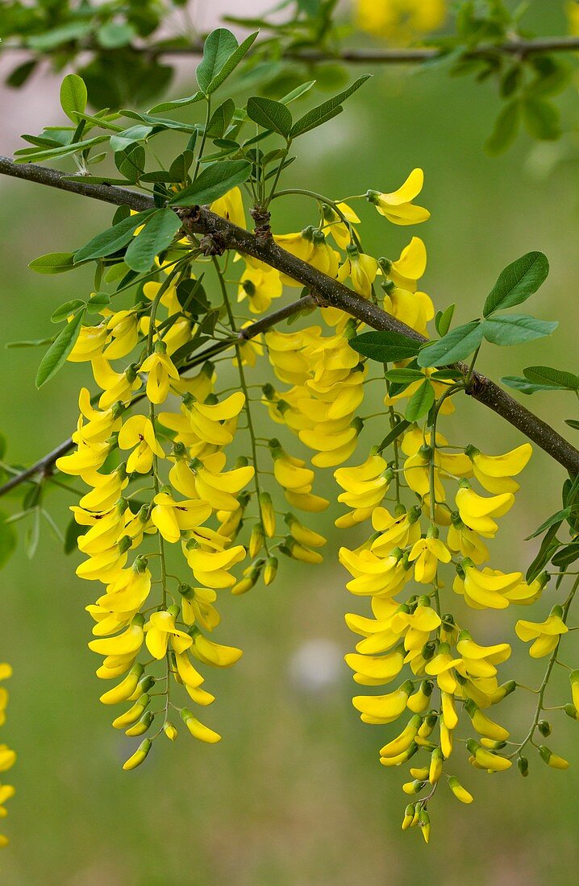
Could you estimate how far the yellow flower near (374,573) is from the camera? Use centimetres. 44.0 centimetres
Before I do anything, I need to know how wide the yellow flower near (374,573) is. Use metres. 0.012 metres
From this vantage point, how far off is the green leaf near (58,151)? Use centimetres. 41.5 centimetres
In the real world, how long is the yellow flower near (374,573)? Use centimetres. 2.2 centimetres
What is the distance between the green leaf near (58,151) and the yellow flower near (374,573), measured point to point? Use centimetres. 16.3 centimetres
